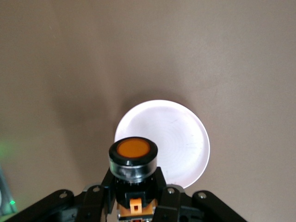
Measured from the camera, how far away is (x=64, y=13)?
37.1 centimetres

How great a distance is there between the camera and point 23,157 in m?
0.445

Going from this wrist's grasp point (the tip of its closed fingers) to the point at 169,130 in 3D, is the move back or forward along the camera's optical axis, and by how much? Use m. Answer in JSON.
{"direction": "forward", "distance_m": 0.192}

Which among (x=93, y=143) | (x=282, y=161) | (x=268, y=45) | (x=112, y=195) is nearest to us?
(x=112, y=195)

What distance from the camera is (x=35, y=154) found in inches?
17.14

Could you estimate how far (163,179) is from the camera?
134 millimetres

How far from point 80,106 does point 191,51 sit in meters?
0.256

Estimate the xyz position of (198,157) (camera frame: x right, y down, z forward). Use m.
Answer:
(0.097, 0.090, 0.349)

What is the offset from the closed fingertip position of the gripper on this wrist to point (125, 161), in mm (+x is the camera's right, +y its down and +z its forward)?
(-4, -27, -47)

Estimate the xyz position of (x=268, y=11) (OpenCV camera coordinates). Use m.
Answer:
(0.199, -0.166, 0.294)

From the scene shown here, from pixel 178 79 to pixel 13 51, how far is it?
1.259 feet

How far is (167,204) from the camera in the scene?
0.102m

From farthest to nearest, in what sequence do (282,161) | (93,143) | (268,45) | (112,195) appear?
(93,143)
(282,161)
(268,45)
(112,195)

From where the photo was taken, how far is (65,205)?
0.339 ft

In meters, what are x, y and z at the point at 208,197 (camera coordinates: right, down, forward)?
(0.036, 0.053, 0.109)

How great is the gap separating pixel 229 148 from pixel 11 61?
51.6 centimetres

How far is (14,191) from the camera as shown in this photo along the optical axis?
0.465m

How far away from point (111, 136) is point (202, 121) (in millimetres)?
190

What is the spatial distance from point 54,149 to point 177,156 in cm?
28.7

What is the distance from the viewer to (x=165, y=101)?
0.333 meters

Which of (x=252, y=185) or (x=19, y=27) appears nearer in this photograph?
(x=252, y=185)

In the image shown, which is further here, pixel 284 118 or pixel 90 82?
pixel 90 82

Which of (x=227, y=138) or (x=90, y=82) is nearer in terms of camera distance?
(x=227, y=138)

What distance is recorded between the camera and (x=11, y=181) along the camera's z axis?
1.517 feet

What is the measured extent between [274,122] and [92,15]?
1.316ft

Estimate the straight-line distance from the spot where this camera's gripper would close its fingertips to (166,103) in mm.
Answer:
196

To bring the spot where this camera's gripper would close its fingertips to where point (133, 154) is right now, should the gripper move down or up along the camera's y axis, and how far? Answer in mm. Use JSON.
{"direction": "up", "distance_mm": 31}
